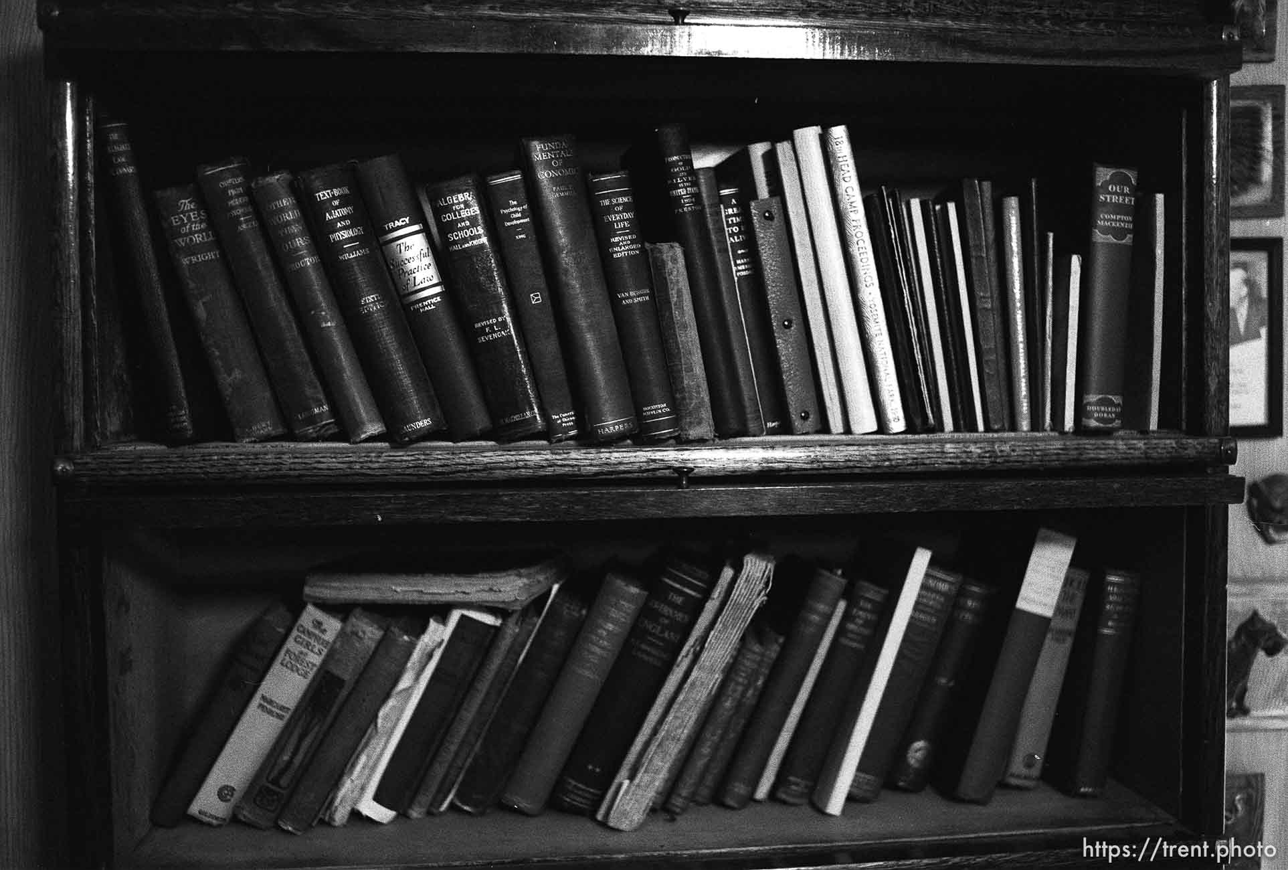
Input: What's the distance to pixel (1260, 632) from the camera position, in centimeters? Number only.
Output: 118.4
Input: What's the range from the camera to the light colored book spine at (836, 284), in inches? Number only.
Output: 38.6
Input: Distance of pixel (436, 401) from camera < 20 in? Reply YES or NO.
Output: NO
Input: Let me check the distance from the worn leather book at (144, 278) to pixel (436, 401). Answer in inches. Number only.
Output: 8.5
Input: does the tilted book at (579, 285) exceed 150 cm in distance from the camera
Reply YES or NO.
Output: NO
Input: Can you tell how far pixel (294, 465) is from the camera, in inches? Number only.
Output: 35.6
